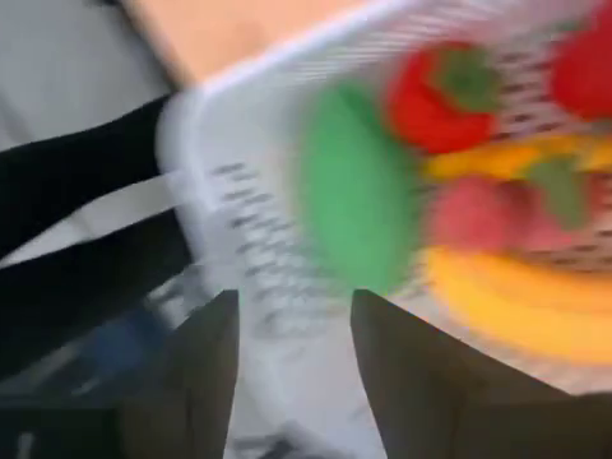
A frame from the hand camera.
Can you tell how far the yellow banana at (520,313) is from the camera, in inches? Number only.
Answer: 6.7
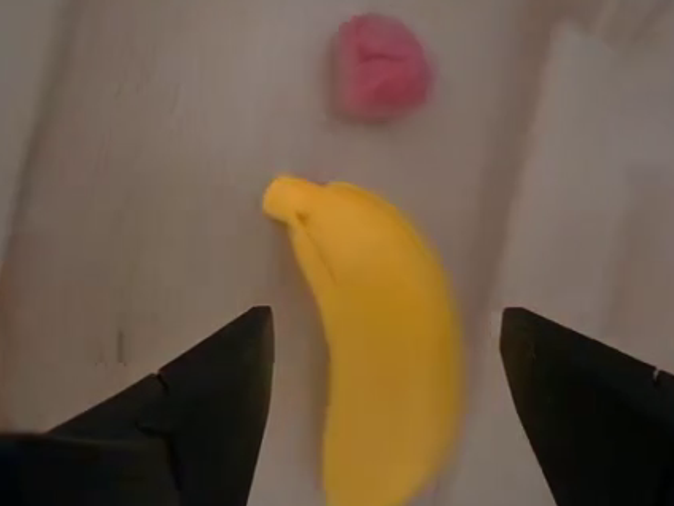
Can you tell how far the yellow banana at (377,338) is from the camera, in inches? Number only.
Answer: 5.2
